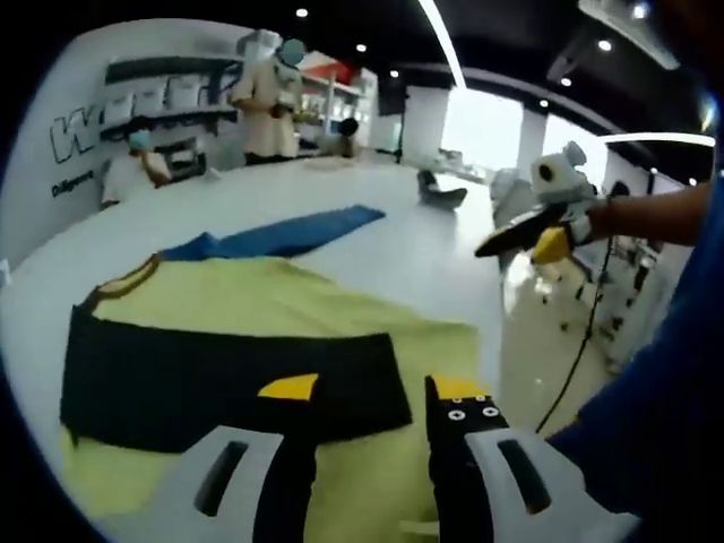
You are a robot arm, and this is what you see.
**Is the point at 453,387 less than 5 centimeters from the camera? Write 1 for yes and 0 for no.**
0

